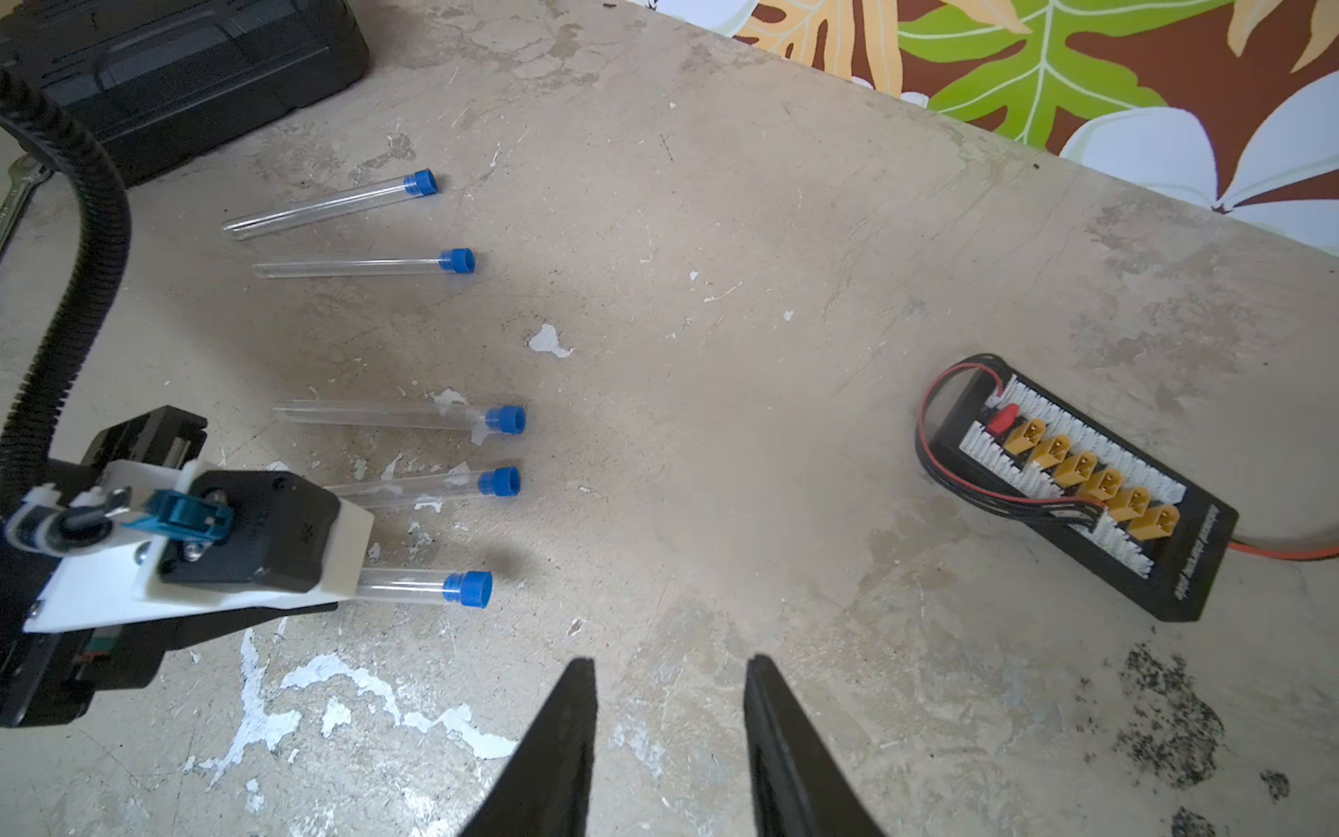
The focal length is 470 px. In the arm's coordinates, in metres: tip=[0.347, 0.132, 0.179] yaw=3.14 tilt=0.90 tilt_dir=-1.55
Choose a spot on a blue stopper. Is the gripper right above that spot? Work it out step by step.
Blue stopper: pixel (504, 420)
Going straight down, the gripper lands at: (676, 664)
Error right in the picture: about -0.103 m
Error up in the picture: about 0.123 m
Picture right, in the arm's axes = (cos(yaw), sin(yaw)) = (cos(3.14), sin(3.14)) = (-1.000, 0.002)
Picture up, in the arm's axes = (-sin(yaw), cos(yaw)) = (-0.002, -1.000)
Move = error right * picture right + error up * picture up = -0.103 * (-1.000, 0.002) + 0.123 * (-0.002, -1.000) = (0.103, -0.123) m
Target = tip + move = (0.347, 0.132) + (0.103, -0.123) = (0.450, 0.009) m
Distance to move = sqrt(0.103^2 + (-0.123)^2) = 0.160 m
Lined up (within 0.02 m)? 0.160 >= 0.02, so no
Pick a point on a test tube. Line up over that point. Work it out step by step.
Test tube: pixel (406, 187)
Going straight down, the gripper lands at: (676, 664)
Error right in the picture: about -0.205 m
Error up in the picture: about 0.305 m
Picture right, in the arm's axes = (cos(yaw), sin(yaw)) = (cos(3.14), sin(3.14)) = (-1.000, 0.002)
Picture up, in the arm's axes = (-sin(yaw), cos(yaw)) = (-0.002, -1.000)
Move = error right * picture right + error up * picture up = -0.205 * (-1.000, 0.002) + 0.305 * (-0.002, -1.000) = (0.204, -0.305) m
Target = tip + move = (0.347, 0.132) + (0.204, -0.305) = (0.551, -0.173) m
Distance to move = sqrt(0.204^2 + (-0.305)^2) = 0.367 m
Lined up before the move (within 0.02 m)? 0.367 >= 0.02, so no
